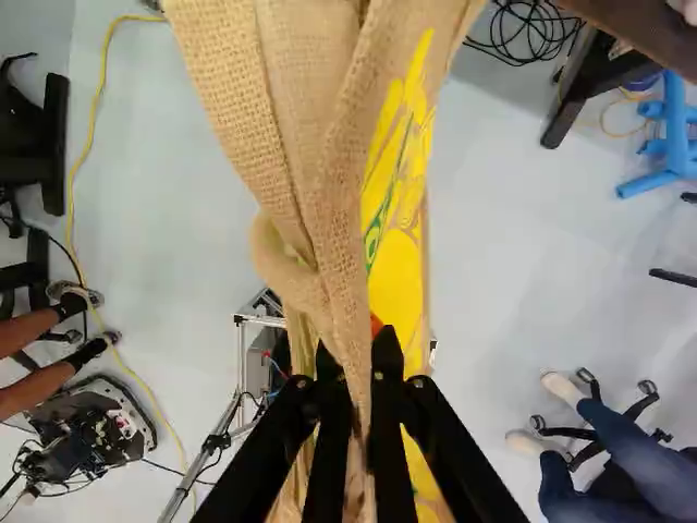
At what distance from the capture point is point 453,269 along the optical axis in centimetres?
121.8

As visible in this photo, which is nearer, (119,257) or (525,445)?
(119,257)

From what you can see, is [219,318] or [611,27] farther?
[219,318]

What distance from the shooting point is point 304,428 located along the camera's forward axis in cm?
13.1

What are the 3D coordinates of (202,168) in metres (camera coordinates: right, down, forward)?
(-0.669, -0.441, 1.101)

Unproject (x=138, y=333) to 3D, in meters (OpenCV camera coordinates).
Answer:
(-1.158, 0.323, 1.354)

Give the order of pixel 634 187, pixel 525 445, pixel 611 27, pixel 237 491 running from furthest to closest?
pixel 525 445 > pixel 634 187 > pixel 611 27 > pixel 237 491

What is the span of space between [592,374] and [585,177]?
1014mm

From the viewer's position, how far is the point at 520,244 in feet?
3.837

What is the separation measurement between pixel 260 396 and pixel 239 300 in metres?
0.598

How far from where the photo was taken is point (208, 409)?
58.74 inches

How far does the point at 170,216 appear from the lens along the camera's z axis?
46.01 inches

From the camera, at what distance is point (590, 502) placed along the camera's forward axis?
0.914m

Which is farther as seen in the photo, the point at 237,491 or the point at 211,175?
the point at 211,175

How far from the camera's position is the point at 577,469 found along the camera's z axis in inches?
57.07

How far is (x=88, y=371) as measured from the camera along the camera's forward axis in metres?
1.414

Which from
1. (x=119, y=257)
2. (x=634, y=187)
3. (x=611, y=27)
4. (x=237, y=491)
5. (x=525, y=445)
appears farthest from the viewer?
(x=525, y=445)

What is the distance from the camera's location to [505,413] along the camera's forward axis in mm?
1461

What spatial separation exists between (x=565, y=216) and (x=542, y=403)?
101.6cm

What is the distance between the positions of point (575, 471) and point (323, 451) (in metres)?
2.071

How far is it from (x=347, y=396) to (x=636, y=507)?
148.6 cm

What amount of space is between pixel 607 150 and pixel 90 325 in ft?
8.430

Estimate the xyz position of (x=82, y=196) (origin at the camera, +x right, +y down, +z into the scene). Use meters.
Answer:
(-1.262, -0.345, 1.152)
